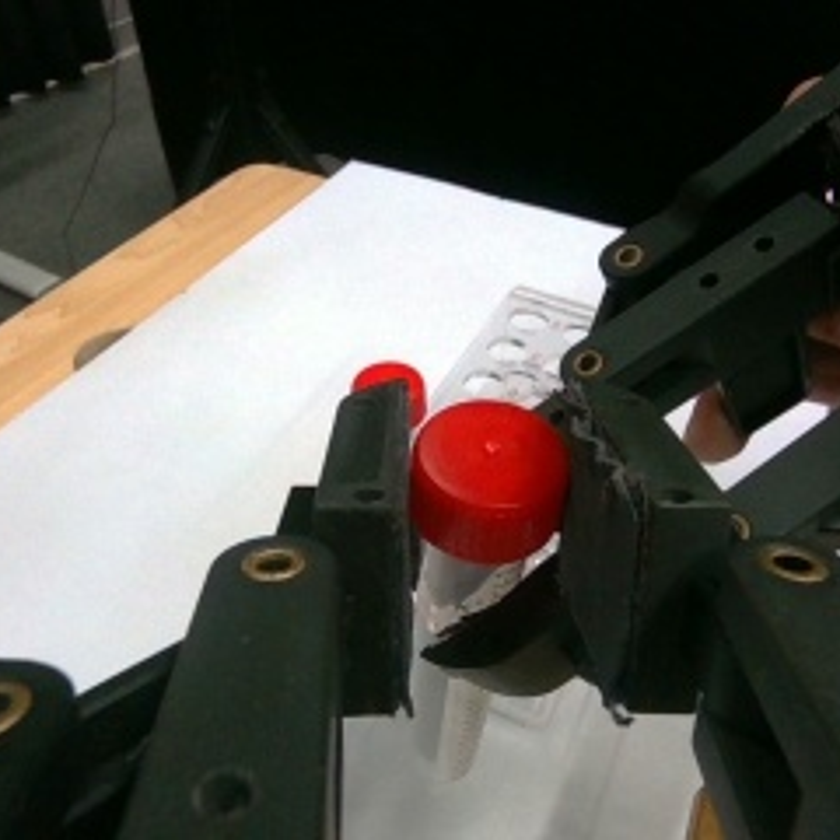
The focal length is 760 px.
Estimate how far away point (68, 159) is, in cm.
194.8
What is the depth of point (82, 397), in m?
0.40
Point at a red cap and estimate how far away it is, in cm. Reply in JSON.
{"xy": [491, 463], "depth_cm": 8.9}
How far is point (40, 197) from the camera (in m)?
1.81
